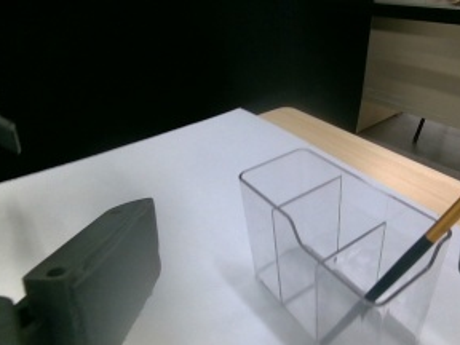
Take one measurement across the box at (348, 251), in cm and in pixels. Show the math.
Actual span ≈ 14.6 cm
Opposite edges: (266, 163), (419, 326)
Apparent span = √((419 - 266)² + (326 - 163)²) = 224 px
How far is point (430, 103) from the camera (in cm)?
144.4
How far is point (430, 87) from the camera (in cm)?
141.4
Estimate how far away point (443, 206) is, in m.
0.386
